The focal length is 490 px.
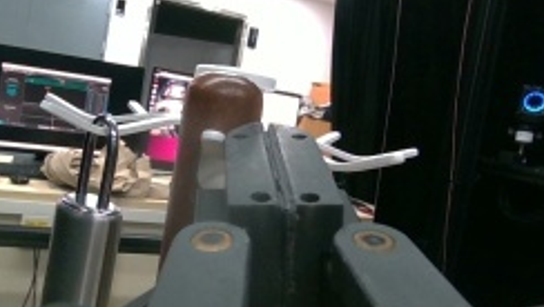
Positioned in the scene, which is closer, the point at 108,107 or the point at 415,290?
the point at 415,290

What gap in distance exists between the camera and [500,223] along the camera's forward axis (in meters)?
1.433

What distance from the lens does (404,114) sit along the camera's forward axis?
136.8cm

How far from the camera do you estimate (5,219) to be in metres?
1.190

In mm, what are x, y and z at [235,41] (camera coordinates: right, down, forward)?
(-366, -1102, 4683)

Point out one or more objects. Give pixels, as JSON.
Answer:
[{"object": "hook", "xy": [371, 159]}]

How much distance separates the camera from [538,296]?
52.40 inches

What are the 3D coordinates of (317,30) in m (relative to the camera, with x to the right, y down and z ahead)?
(0.460, -1.279, 5.019)

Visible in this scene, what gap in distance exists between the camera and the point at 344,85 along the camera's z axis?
2.085m

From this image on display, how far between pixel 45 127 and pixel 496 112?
140.1 centimetres

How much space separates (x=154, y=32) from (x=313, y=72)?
5.507 ft

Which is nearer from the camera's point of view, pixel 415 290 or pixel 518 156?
pixel 415 290

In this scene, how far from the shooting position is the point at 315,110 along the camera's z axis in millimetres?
4246

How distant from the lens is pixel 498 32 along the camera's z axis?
134.0 centimetres

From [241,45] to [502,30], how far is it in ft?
11.626

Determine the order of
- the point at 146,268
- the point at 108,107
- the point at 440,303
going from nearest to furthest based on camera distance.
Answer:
1. the point at 440,303
2. the point at 146,268
3. the point at 108,107

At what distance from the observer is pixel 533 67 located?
4.434 feet

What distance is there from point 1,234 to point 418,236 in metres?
1.095
